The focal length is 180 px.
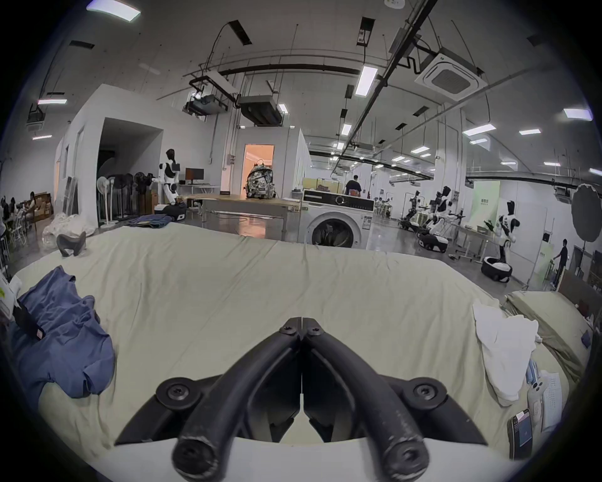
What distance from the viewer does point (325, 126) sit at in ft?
23.515

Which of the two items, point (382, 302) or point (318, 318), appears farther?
point (382, 302)

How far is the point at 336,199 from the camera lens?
1.357 m

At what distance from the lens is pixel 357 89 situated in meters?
2.994

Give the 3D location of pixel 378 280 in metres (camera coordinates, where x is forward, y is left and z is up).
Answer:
(0.578, -0.271, -0.138)

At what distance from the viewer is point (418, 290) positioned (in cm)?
52.6

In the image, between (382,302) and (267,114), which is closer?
(382,302)

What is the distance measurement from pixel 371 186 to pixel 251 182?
6.840 meters

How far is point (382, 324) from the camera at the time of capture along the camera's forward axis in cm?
36.6

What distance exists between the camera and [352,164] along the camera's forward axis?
703.6cm

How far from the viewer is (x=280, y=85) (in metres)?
5.123

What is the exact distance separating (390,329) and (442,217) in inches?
169.68

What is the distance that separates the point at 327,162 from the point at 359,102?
10.507ft

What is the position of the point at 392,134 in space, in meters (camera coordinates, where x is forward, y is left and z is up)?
(6.903, -4.417, 5.182)

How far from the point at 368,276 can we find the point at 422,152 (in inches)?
328.54

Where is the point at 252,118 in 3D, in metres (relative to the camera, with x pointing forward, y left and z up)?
(4.832, 1.578, 4.043)

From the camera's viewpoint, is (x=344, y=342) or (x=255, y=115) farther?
(x=255, y=115)

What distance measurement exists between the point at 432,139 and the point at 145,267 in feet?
27.845

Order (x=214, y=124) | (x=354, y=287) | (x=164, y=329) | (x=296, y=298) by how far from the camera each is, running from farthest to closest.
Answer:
1. (x=214, y=124)
2. (x=354, y=287)
3. (x=296, y=298)
4. (x=164, y=329)

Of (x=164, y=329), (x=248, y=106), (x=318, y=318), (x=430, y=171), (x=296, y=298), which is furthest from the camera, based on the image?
(x=430, y=171)

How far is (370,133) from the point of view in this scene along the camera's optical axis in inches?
278.39

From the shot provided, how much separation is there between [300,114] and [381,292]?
29.369 ft

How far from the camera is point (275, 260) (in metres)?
0.658
